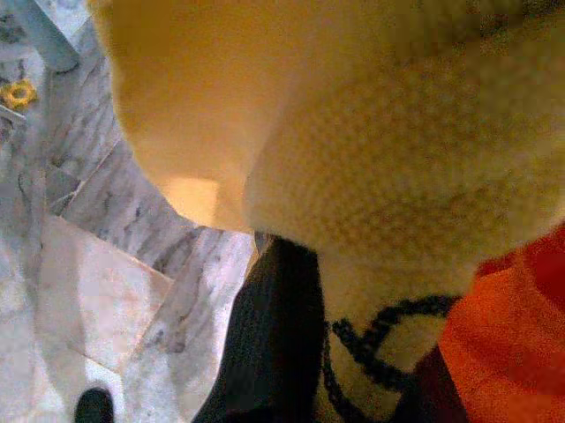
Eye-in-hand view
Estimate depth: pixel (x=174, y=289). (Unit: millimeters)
734 mm.
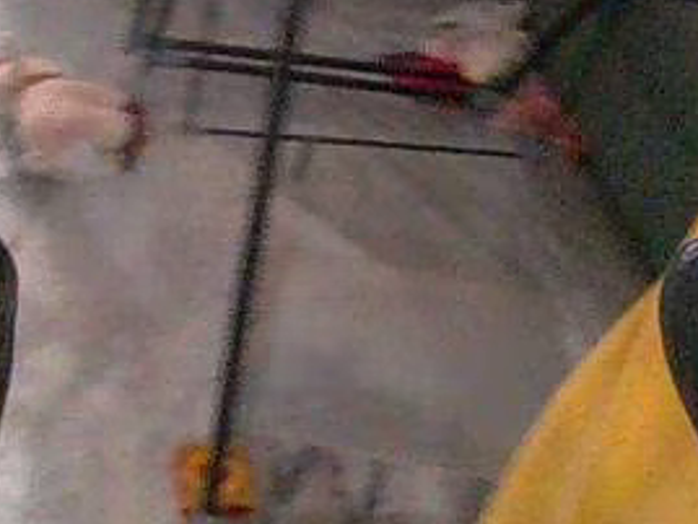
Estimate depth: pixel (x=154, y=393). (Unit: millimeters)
1043 mm.
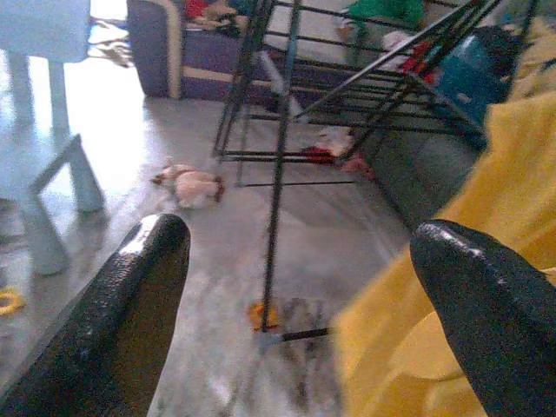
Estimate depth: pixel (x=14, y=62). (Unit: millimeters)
830 mm.
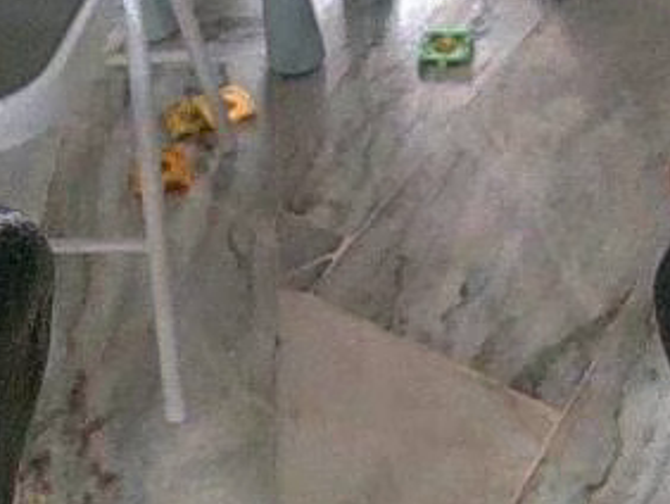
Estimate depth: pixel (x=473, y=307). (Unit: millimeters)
1035 mm.
